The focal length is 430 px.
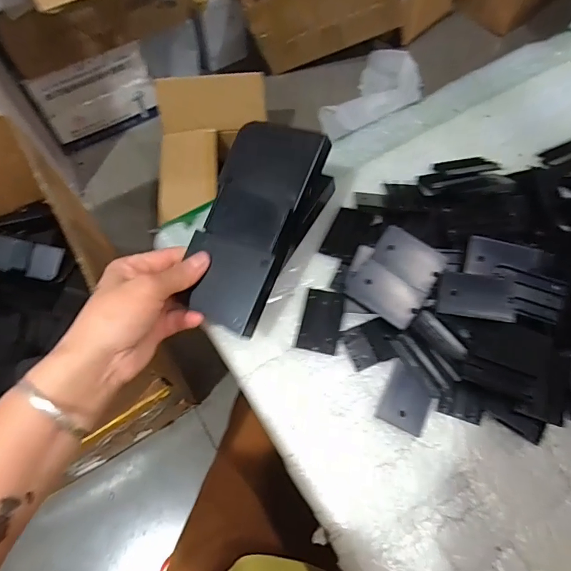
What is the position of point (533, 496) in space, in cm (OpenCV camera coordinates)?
(18.2, 15.5, 31.4)

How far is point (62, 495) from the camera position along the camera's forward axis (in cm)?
102.1

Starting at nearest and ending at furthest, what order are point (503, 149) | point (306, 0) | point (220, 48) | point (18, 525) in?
1. point (18, 525)
2. point (503, 149)
3. point (306, 0)
4. point (220, 48)

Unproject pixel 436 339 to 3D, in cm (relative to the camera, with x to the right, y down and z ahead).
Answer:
(12.1, 4.3, 34.0)

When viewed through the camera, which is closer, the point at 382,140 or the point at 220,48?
the point at 382,140

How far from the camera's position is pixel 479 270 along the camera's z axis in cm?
35.1

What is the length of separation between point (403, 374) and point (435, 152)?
237 millimetres

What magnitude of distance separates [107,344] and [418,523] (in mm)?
251

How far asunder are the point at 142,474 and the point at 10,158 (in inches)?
31.18

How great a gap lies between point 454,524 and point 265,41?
4.784 feet

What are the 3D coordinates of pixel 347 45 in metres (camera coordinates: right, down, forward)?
(0.196, -0.765, 1.363)

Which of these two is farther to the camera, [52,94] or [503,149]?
[52,94]

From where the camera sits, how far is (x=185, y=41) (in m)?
1.405

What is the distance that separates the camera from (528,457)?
32.4 cm

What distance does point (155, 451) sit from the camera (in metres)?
1.087

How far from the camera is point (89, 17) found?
3.584ft

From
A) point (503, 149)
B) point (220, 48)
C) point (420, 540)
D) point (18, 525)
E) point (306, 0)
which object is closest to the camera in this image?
point (18, 525)

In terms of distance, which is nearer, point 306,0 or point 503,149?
point 503,149

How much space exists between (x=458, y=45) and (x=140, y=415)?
1727mm

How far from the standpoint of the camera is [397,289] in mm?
351

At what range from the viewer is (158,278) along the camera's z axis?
0.988 ft

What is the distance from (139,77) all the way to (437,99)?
1.159m

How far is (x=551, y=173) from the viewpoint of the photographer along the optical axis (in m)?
0.418
